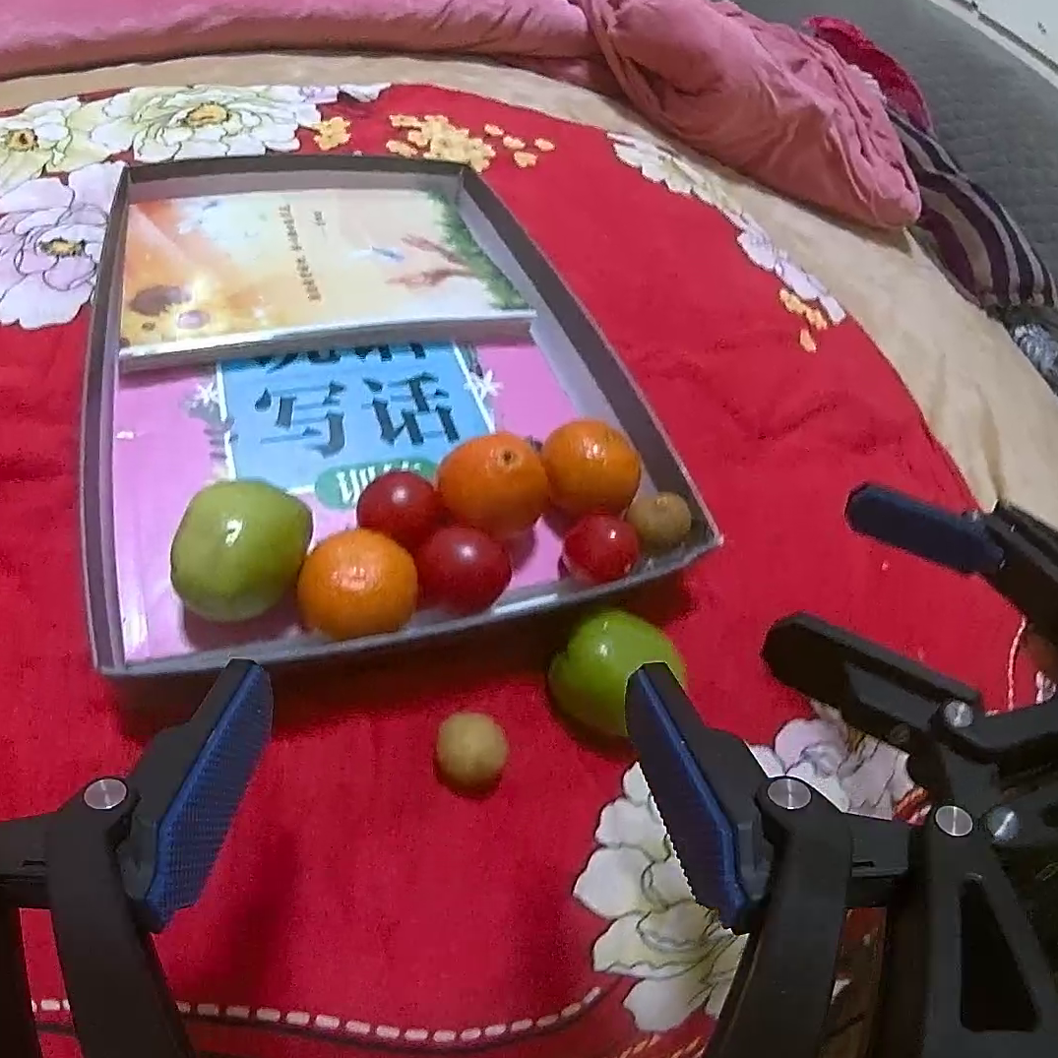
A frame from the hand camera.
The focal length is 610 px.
If a sideways scanning beam hits the green fruit at column 239, row 545 after the red tomato at column 464, row 568, is it travelling toward the right or left? left
Suppose someone rolled the green fruit at column 239, row 545 directly at the red tomato at column 464, row 568. Would it head toward the left or right of the photo? right
